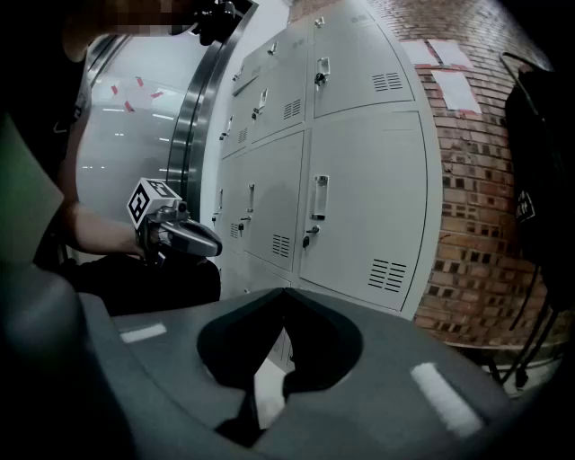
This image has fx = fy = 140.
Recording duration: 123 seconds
### How much distance separates the camera from the door at pixel <359, 207>?
27.9 centimetres.

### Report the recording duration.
The recording duration is 123 seconds.

### Work out how far the surface at <375, 216> is from the camera's viewpoint.
26.1 centimetres.

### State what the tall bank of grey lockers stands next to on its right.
A brick wall

### Give an estimate of the distance between the door at pixel <359, 207> and the surface at <341, 154>.
14.0 centimetres.

### is the surface at <411, 211> behind the surface at <203, 187> depth-wise
Nope.

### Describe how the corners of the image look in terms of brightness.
Dark, with heavy vignetting

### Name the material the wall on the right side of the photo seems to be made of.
Brick

